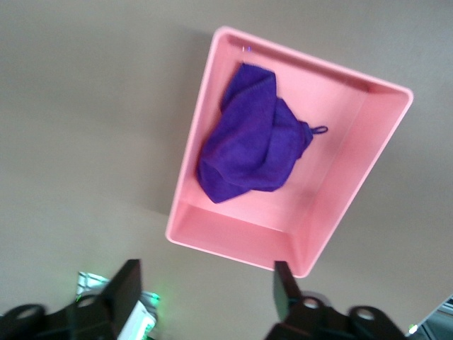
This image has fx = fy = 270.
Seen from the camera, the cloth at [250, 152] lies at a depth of 0.44 m.
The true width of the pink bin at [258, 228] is 0.25 m.
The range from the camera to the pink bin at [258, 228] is 0.53 m.
